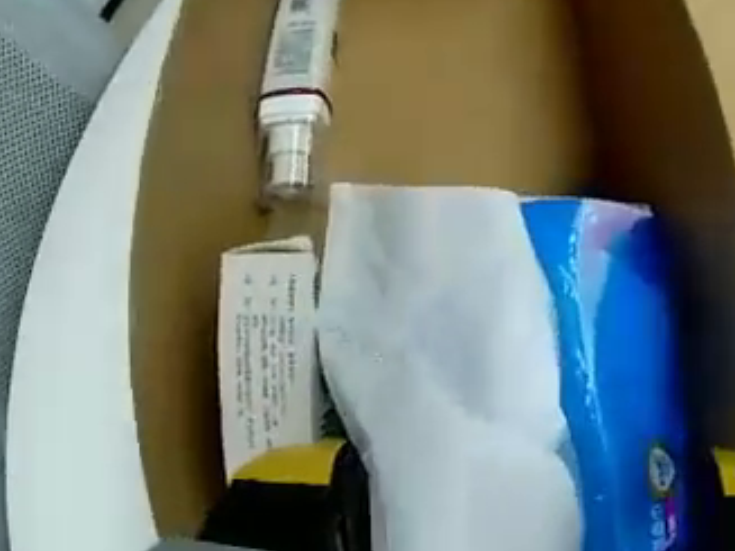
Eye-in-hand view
distance from camera to the surface at (232, 131): 16.7 cm.
depth margin the surface at (425, 19) over the surface at (706, 217): 9.6 cm.
the surface at (232, 131) → the surface at (425, 19) length: 10.6 cm.
camera depth of the surface at (419, 52): 19.7 cm.
depth of the surface at (565, 136): 18.0 cm.
distance from camera to the surface at (212, 396): 14.1 cm.
the surface at (565, 136) to the surface at (706, 217) straight line: 8.8 cm.
measured depth of the surface at (616, 273): 12.0 cm.
